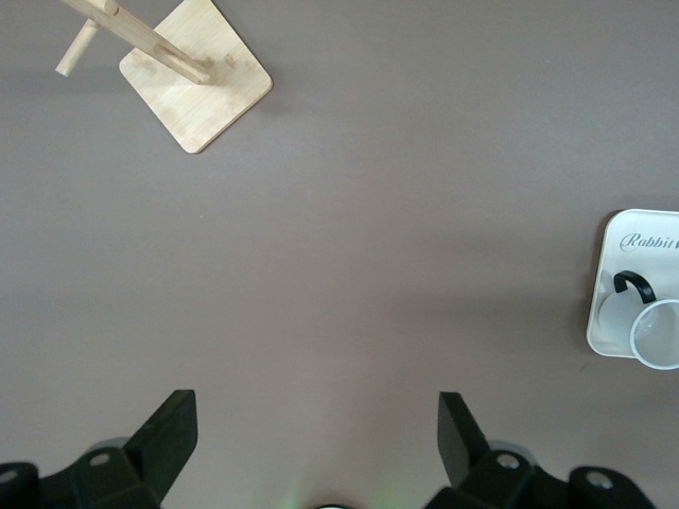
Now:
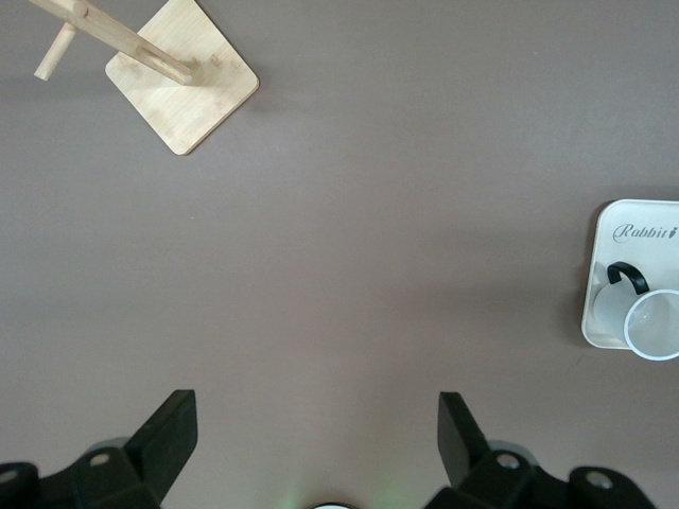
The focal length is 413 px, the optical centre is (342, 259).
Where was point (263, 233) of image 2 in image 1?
[272, 233]
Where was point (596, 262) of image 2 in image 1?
[603, 270]
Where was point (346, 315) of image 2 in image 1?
[352, 317]
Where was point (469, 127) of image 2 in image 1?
[480, 133]
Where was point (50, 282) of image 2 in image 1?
[57, 277]
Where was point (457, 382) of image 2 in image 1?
[460, 385]
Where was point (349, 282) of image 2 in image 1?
[356, 284]
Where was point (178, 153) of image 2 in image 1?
[189, 151]
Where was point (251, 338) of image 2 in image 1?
[257, 338]
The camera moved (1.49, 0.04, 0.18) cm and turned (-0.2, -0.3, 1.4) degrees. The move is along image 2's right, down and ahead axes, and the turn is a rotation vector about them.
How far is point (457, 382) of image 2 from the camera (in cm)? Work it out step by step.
Match in image 1: (460, 385)
Lens distortion: small
Without the rotation = (460, 385) rotated by (0.2, 0.3, -1.4) degrees = (465, 381)
Shift in x = 465 - 457 = 8 px, too small to triangulate
Estimated depth: about 63.9 cm
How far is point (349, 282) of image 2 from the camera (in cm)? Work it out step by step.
Match in image 1: (356, 284)
Lens distortion: small
Without the rotation = (356, 284) rotated by (0.2, 0.3, -1.4) degrees = (359, 282)
Shift in x = 359 - 349 = 10 px
Pixels from centre = 359 - 342 = 17 px
Depth = (focal length * move right - pixels from centre * move ahead) / shift = (413 * 1.49 - 17 * 0.18) / 10 = (615.37 - 3.06) / 10 = 612.31 / 10 = 61.2 cm
